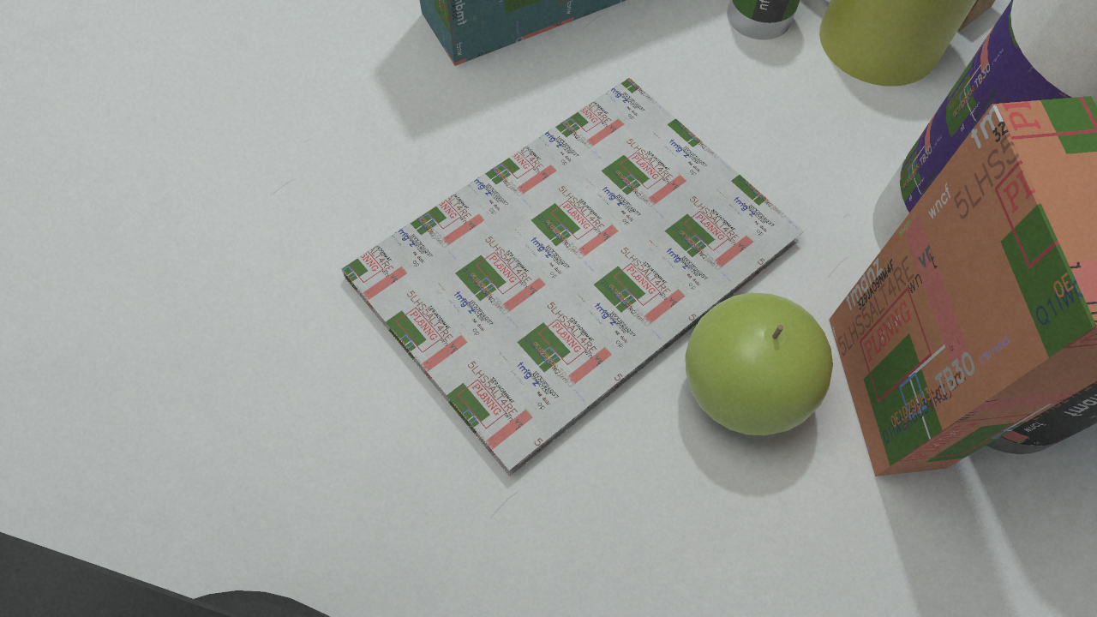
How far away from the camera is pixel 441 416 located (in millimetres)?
421

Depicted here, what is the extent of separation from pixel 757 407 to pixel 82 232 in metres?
0.39

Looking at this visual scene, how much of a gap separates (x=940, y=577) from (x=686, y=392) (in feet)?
0.49

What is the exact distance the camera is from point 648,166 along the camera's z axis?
18.87 inches

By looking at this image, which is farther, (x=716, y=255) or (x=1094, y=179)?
(x=716, y=255)

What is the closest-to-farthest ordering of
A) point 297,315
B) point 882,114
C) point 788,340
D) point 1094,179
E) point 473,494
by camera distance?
point 1094,179
point 788,340
point 473,494
point 297,315
point 882,114

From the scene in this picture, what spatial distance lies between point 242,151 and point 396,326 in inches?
6.39

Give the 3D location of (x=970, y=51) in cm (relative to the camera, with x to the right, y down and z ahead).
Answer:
(28.1, -17.1, 53.9)

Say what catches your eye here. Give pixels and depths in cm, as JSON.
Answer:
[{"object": "box", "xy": [980, 292], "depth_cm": 30.6}]

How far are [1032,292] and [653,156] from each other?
0.806ft

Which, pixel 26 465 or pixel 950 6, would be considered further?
pixel 950 6

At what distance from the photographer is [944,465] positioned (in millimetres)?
405

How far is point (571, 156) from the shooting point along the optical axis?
48.2 centimetres

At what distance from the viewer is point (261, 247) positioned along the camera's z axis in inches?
18.27

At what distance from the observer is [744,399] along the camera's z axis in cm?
37.3

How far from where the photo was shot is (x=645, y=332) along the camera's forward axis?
1.415 ft

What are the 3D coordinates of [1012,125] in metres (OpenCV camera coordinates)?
(0.163, -0.064, 0.284)

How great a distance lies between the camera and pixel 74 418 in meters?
0.42
